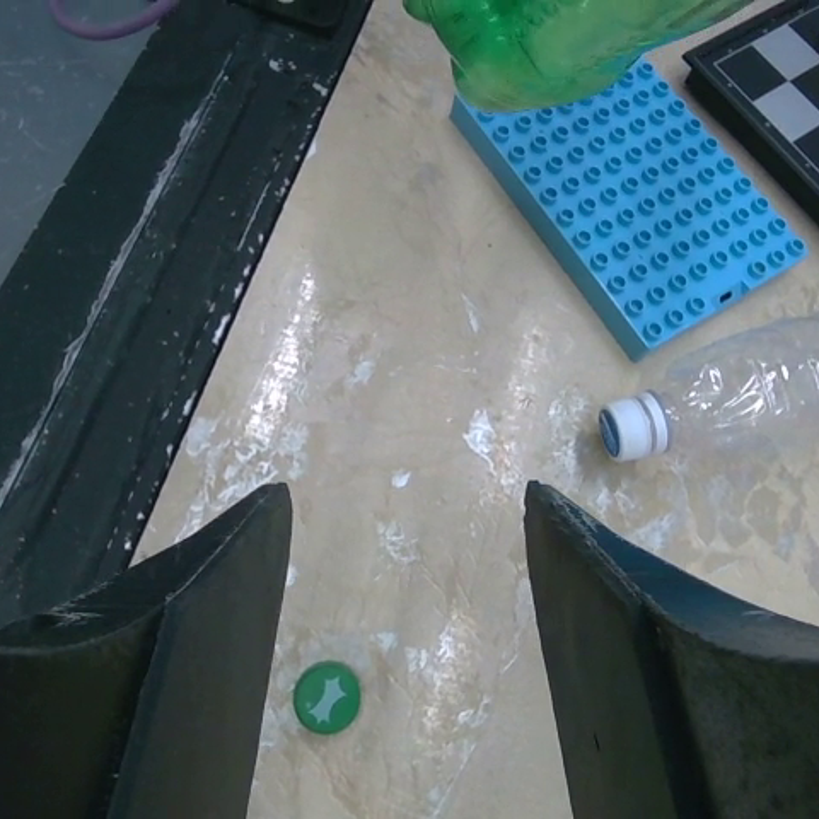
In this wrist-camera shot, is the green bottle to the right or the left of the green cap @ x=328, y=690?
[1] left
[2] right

[2] right

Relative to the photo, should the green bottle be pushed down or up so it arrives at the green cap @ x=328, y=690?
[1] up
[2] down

[2] down

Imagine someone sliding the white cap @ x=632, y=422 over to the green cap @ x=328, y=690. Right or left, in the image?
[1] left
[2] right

[1] left

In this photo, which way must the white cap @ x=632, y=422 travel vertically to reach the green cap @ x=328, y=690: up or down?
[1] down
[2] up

[1] down

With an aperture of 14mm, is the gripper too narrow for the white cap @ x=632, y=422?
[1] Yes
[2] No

[1] Yes

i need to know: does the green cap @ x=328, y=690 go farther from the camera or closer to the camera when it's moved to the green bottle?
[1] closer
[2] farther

[1] closer

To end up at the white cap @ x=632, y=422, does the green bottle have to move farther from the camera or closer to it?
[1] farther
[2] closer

[1] farther

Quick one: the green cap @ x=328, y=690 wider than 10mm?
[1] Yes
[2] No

[1] Yes

